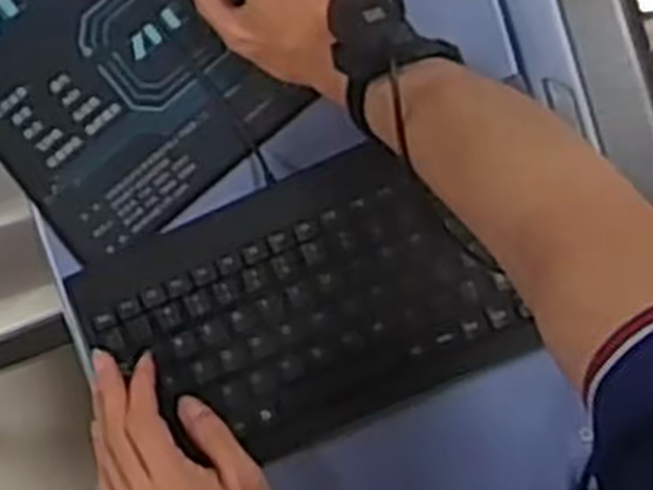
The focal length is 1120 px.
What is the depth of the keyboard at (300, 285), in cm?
66.1
